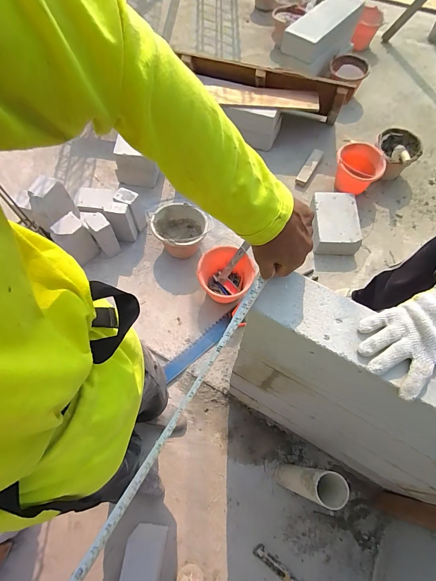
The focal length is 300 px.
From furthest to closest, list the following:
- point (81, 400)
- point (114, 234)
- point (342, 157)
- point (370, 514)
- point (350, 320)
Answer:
1. point (342, 157)
2. point (114, 234)
3. point (370, 514)
4. point (350, 320)
5. point (81, 400)

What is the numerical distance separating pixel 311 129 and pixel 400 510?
2086 millimetres

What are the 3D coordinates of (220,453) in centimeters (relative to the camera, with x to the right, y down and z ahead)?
(0.7, 63.6, 110.0)

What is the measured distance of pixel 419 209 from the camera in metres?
1.70

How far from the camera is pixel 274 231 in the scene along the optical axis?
374 millimetres

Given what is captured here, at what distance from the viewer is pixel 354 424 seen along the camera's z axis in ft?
2.04

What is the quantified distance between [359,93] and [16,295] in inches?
104.87

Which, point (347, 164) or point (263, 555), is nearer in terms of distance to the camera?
point (263, 555)

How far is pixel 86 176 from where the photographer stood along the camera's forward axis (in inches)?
72.32

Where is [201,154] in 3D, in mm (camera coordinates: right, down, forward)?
(-17, -131, 315)

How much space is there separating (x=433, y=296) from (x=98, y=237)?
4.218 ft

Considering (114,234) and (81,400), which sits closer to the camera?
(81,400)

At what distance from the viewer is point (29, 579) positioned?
34.09 inches

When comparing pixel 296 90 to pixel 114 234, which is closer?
pixel 114 234

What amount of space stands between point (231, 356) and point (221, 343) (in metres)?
0.88

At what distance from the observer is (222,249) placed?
1369 mm

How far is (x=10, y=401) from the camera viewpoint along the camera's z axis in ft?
0.60

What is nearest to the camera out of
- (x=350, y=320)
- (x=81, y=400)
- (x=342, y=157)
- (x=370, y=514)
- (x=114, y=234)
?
(x=81, y=400)

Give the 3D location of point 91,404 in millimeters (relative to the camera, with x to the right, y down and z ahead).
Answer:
(-142, 130, 323)

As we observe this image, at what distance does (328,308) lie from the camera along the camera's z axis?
18.29 inches

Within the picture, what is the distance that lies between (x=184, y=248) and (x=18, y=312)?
4.284ft

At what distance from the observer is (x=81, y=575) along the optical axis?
0.967ft

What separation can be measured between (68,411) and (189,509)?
37.76 inches
